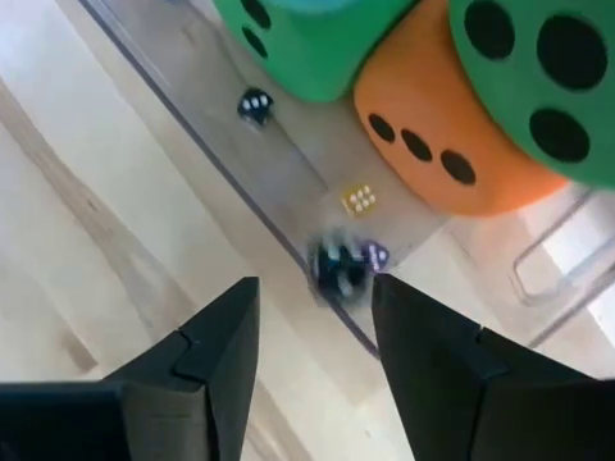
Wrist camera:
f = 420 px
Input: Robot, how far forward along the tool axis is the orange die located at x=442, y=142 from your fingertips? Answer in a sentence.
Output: In the pointing direction, the distance still to close between the jaws and the orange die located at x=442, y=142 is 6.2 centimeters.
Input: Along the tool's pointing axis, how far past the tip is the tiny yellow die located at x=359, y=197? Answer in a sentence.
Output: Looking down the gripper's axis, the fingertips are behind the tiny yellow die located at x=359, y=197 by 11.1 centimeters.
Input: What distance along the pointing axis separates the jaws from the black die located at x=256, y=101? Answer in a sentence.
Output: In the pointing direction, the distance still to close between the jaws and the black die located at x=256, y=101 is 11.8 centimeters.
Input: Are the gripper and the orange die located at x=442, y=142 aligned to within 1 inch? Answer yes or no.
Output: no
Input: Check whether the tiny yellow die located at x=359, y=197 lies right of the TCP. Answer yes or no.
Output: yes
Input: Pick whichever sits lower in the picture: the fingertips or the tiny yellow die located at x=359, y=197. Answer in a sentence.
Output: The fingertips are lower in the picture.
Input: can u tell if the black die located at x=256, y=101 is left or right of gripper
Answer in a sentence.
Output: Compared with the jaws, the black die located at x=256, y=101 is off to the left.
